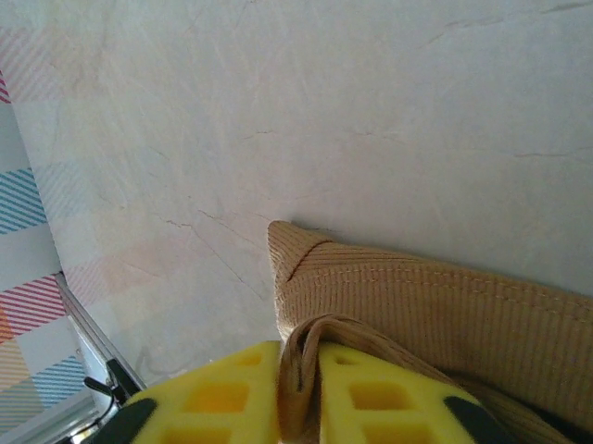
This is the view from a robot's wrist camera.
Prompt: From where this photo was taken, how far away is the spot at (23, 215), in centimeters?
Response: The spot at (23, 215) sits about 52.2 centimeters away.

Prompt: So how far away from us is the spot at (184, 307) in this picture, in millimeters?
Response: I'd estimate 237 millimeters.

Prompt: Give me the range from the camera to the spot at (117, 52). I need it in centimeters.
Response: Its depth is about 19.3 centimeters.

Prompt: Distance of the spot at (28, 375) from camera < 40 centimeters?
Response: no

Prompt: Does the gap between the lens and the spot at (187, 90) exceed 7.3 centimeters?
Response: yes

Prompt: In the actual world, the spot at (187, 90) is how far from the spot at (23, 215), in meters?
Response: Estimated: 0.502 meters.

